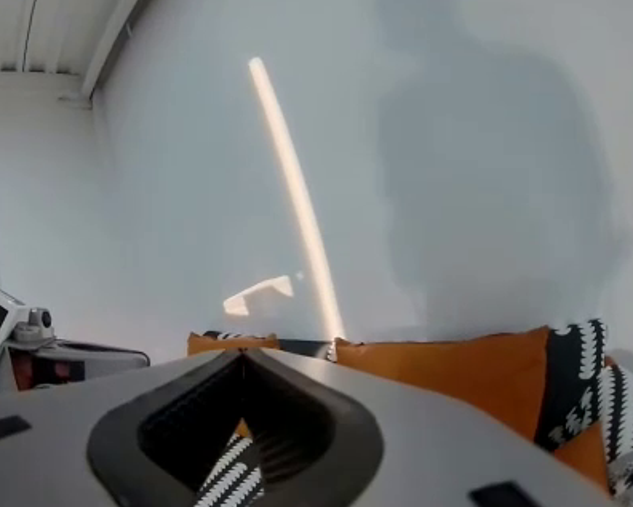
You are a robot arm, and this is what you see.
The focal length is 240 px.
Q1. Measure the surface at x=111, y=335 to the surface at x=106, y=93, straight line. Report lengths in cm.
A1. A straight line from the surface at x=111, y=335 to the surface at x=106, y=93 would be 200.8 cm long.

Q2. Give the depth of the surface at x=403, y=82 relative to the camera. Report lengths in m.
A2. The depth of the surface at x=403, y=82 is 0.557 m.

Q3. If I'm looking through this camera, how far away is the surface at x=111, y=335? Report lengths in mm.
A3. The surface at x=111, y=335 appears at a camera distance of 1373 mm.

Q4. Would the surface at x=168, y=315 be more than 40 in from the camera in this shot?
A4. yes

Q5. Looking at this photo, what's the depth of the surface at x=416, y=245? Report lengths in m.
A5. Measured from the camera, the surface at x=416, y=245 is 0.667 m away.

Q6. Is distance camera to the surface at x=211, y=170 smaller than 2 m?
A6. yes

